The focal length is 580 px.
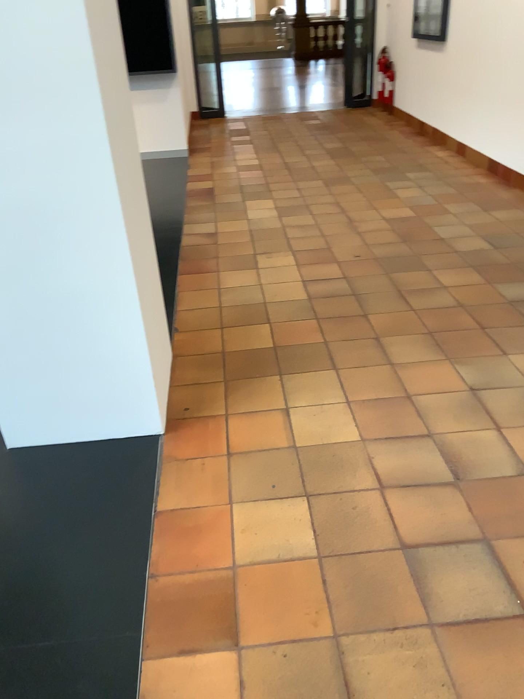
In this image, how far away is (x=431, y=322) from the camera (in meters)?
2.93

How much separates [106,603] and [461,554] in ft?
3.36

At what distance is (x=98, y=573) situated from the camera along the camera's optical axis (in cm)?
171

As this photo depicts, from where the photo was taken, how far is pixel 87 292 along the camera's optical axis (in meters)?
1.90

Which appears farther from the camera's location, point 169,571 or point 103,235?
point 103,235

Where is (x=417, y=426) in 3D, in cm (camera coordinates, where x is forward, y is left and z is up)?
(221, -60, -32)

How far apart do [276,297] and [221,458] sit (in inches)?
53.7

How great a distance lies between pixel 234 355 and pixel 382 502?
3.66 feet

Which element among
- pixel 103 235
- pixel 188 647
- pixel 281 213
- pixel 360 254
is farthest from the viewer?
pixel 281 213

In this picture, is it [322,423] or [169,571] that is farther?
[322,423]

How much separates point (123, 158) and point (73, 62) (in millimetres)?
669

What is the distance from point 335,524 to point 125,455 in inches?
32.7

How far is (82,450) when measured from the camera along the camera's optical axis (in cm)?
219

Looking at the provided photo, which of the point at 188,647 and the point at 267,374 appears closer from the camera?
the point at 188,647

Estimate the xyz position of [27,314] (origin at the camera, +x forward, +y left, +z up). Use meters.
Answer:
(1.92, 0.77, 0.09)

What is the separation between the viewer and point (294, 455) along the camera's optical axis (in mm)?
2113

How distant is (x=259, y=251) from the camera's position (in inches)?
154

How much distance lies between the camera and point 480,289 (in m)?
3.25

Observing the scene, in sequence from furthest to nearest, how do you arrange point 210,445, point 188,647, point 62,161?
point 210,445 → point 62,161 → point 188,647

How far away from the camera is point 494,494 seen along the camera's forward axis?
74.0 inches

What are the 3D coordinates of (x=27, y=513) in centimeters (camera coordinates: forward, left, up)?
(194, 78, -57)

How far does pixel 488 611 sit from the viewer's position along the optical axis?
1.52 metres

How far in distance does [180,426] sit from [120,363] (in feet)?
1.34
